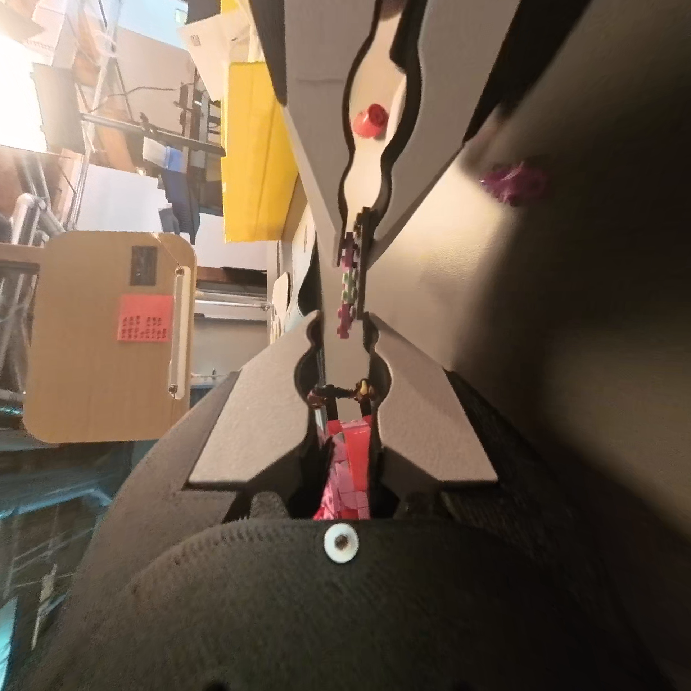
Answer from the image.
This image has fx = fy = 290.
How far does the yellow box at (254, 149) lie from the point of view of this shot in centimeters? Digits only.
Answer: 38.6
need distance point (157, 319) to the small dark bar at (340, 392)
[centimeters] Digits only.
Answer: 42.5
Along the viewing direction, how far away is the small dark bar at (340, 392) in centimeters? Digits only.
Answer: 18.8
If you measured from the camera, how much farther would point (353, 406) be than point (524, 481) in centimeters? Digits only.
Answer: 16.4
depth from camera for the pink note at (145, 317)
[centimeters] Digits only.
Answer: 47.3
